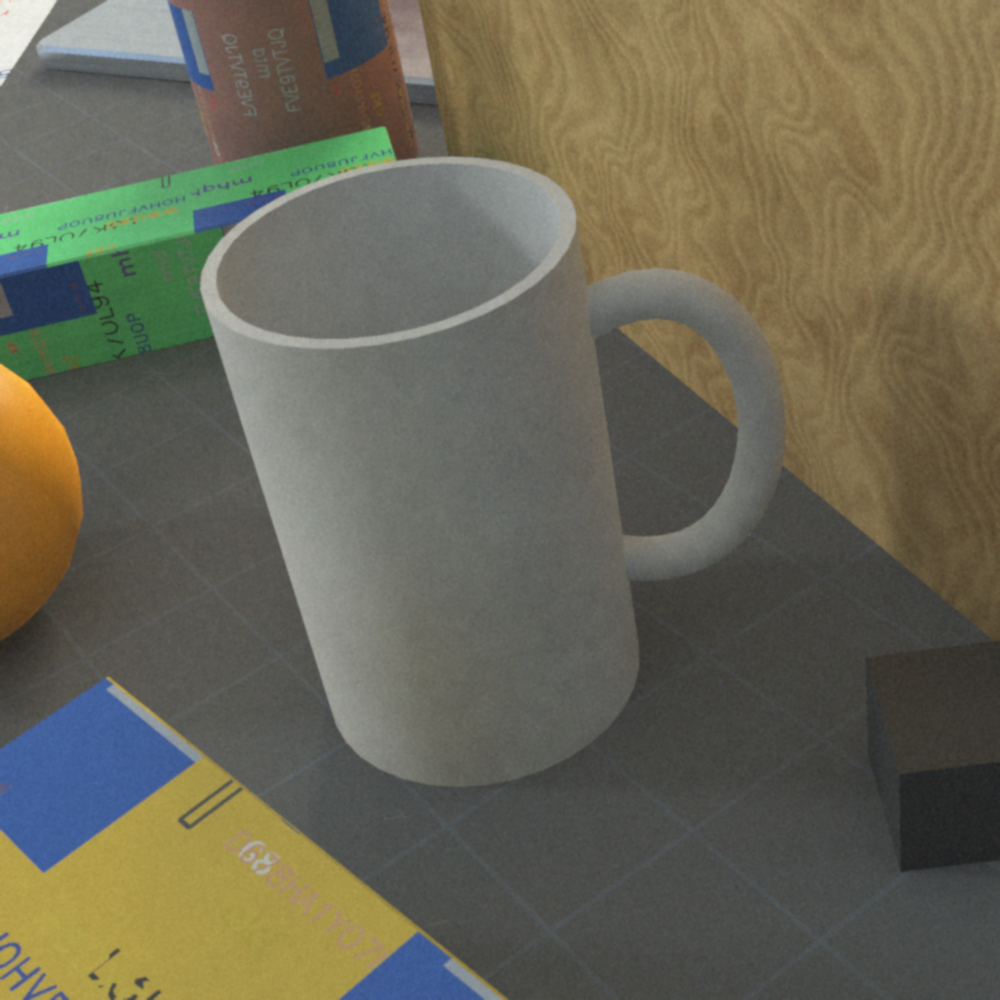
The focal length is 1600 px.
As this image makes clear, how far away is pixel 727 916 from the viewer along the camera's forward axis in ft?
1.001

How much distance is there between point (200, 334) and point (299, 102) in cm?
9.0

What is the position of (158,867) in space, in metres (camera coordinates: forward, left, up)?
(0.244, 0.052, -0.056)

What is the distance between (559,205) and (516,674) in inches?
3.70

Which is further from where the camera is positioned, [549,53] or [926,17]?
[549,53]

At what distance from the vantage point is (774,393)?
0.322 metres

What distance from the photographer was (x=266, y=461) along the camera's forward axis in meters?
0.308

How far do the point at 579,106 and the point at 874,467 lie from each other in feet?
0.459

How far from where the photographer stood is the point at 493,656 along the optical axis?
0.321 m

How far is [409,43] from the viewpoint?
2.155 feet

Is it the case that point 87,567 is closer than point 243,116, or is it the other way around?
point 87,567

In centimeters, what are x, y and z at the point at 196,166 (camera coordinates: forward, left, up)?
(62.3, 11.8, 13.0)

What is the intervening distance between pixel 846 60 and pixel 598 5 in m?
0.107

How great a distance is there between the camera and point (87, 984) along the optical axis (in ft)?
0.748

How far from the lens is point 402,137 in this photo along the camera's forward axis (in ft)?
1.871

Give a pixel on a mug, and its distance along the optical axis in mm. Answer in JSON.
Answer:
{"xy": [462, 455], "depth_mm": 291}

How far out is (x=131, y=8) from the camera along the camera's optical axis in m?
0.748

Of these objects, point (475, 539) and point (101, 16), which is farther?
point (101, 16)
